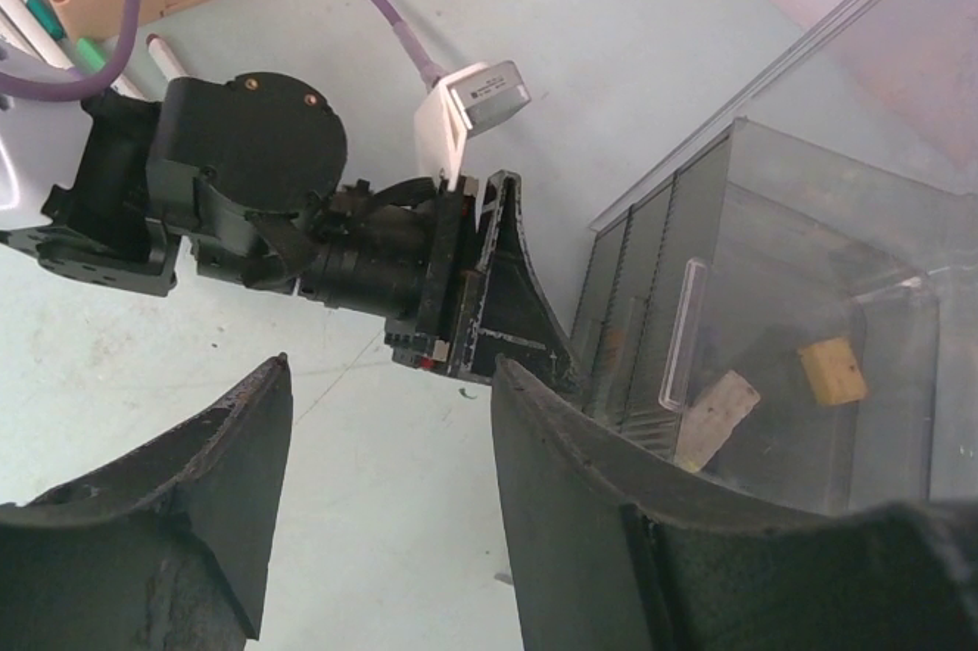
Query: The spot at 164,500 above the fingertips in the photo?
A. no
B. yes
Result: A
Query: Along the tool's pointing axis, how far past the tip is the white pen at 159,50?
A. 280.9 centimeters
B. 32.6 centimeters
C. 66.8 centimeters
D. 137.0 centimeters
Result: B
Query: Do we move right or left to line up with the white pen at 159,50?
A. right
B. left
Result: B
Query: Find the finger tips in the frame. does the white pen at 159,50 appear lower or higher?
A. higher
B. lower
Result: A
